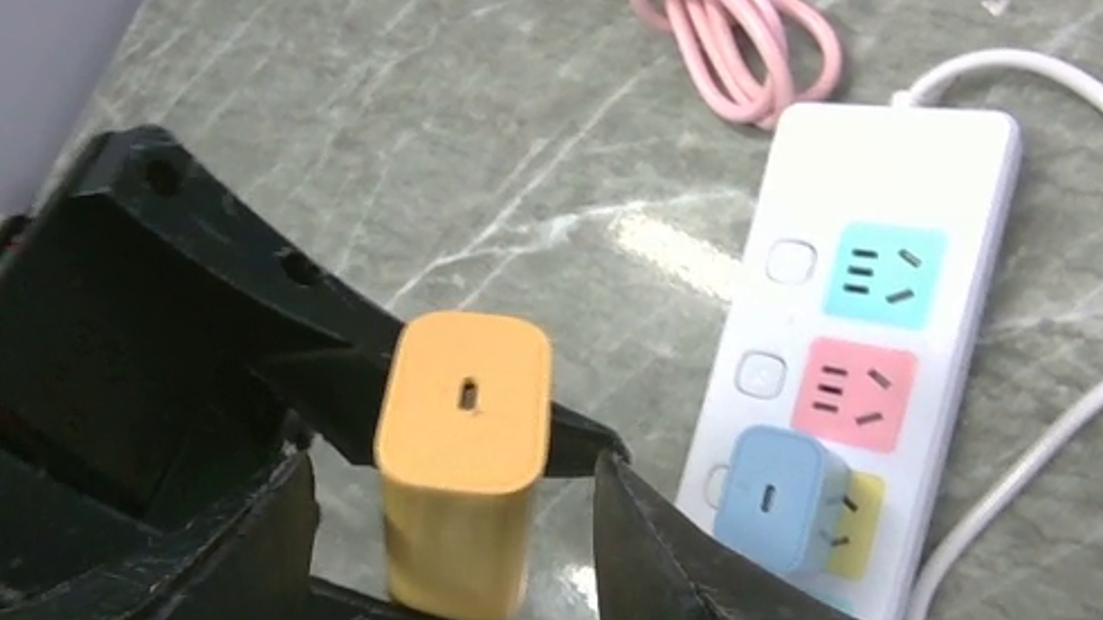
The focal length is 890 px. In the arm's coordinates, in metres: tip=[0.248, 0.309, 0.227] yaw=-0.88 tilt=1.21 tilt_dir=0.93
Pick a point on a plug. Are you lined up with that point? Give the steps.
Plug: at (780, 511)
Going straight down, the gripper lands at: (447, 480)
Offset right in the image ≈ 0.019 m
Offset up in the image ≈ 0.007 m, after correcting for the viewing angle (in raw pixels, the point is below the landing spot)
Image right, in the arm's axes = (cos(yaw), sin(yaw)) = (cos(-0.88), sin(-0.88)) = (0.637, -0.771)
Image up, in the arm's axes = (-sin(yaw), cos(yaw)) = (0.771, 0.637)
Move = offset right · image right + offset up · image up = 0.019 · (0.637, -0.771) + 0.007 · (0.771, 0.637) = (0.017, -0.010) m
Target = tip + move = (0.248, 0.309) + (0.017, -0.010) = (0.265, 0.299) m
Length of the move = √(0.017² + (-0.010)²) = 0.01972 m
Lined up (within 0.02 m)? 0.01972 < 0.02, so yes
